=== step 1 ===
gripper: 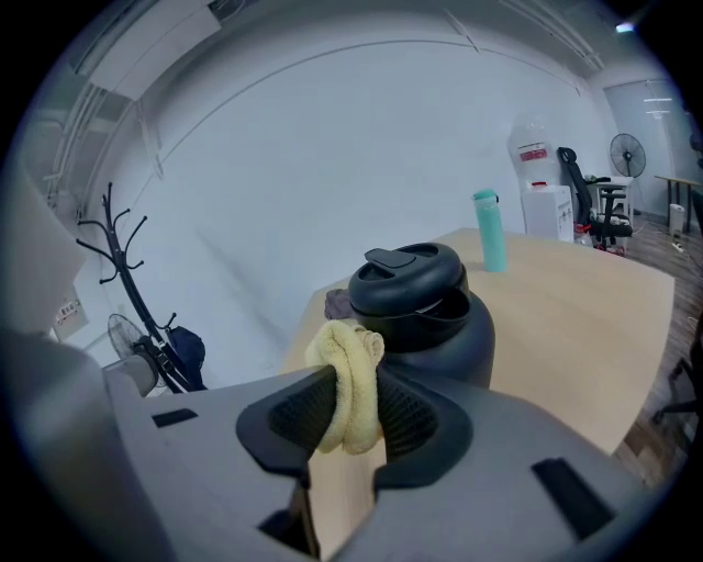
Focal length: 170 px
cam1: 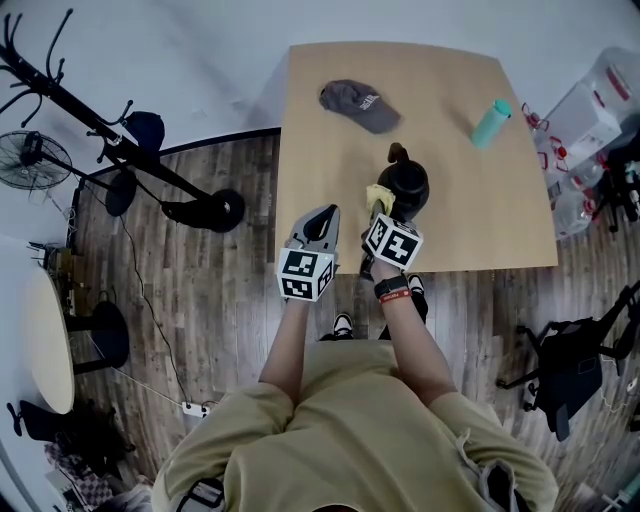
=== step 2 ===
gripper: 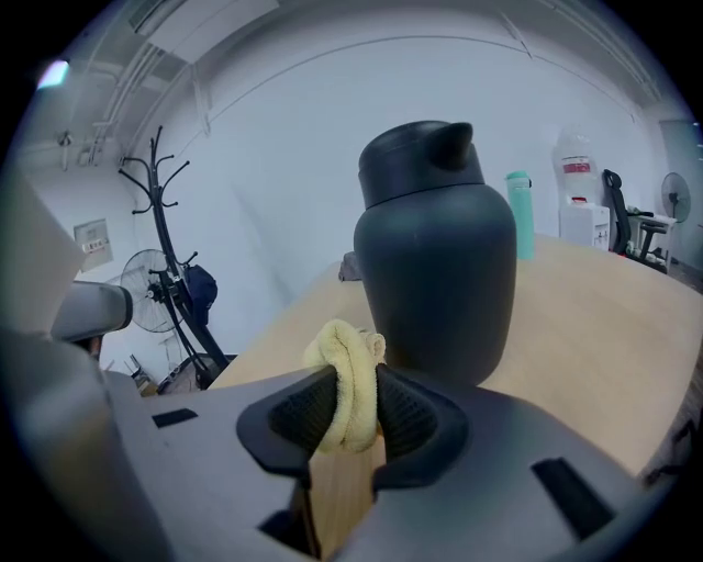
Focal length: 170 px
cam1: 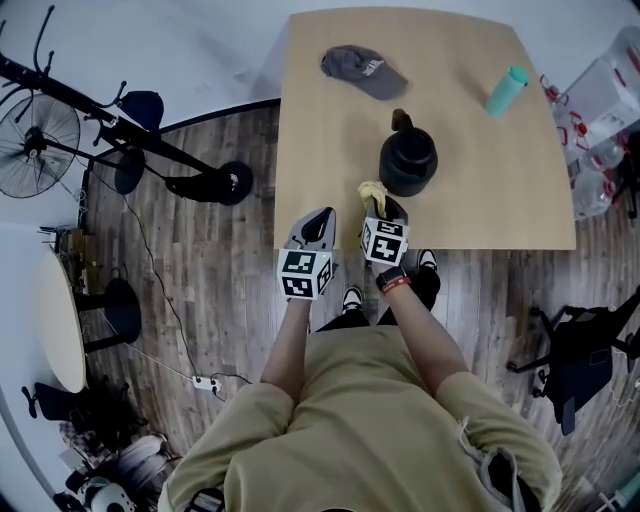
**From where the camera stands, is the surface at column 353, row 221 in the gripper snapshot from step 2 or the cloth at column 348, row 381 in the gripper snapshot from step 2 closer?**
The cloth at column 348, row 381 in the gripper snapshot from step 2 is nearer.

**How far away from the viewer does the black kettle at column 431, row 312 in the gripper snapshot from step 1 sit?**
0.099 m.

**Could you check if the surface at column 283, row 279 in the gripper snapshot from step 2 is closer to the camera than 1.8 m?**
yes

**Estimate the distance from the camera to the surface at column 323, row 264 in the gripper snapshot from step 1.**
Depth: 0.981 m.

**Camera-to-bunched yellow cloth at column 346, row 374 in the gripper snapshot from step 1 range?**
The depth is 0.092 m.

